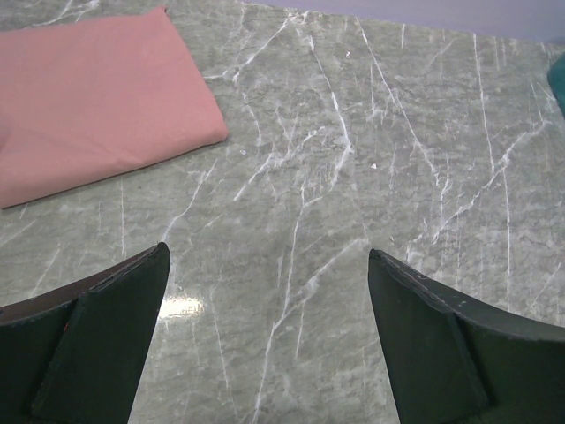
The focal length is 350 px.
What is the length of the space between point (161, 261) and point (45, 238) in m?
0.28

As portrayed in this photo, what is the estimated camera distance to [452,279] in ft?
1.41

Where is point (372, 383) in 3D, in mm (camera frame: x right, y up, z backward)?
(95, -178, -360)

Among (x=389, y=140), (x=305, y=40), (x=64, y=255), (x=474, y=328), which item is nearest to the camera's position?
(x=474, y=328)

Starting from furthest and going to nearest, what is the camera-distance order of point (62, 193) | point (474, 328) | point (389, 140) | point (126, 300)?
1. point (389, 140)
2. point (62, 193)
3. point (126, 300)
4. point (474, 328)

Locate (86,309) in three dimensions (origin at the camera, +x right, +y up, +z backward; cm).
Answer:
(-5.0, -2.4, -8.7)

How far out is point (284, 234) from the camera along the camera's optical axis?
1.317ft

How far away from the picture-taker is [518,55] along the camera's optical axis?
644mm

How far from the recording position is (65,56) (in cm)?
40.5

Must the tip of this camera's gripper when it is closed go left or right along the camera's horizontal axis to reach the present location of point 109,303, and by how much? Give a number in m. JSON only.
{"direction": "left", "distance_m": 0.044}

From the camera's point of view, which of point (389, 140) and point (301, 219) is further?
point (389, 140)

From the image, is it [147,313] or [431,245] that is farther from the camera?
[431,245]

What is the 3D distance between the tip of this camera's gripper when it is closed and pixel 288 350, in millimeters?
239

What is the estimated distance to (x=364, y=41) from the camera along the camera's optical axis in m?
0.56

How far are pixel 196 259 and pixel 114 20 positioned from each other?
329 mm

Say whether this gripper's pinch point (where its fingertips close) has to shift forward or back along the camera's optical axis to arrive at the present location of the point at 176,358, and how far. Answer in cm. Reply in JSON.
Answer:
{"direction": "forward", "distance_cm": 17.9}

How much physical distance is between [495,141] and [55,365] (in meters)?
0.62

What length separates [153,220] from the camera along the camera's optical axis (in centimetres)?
37.4

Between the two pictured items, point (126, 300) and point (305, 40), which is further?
point (305, 40)

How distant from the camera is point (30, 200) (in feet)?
1.14

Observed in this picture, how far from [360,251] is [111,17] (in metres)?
0.43

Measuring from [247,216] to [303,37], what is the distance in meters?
0.31

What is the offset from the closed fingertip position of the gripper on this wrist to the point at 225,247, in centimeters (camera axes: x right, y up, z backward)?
(-5.5, -1.9, -23.1)

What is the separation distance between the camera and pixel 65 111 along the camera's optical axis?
1.239 ft

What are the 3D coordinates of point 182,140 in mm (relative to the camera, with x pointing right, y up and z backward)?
(-113, 84, -395)

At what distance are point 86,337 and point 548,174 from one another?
0.66 metres

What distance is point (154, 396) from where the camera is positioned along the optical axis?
31.3cm
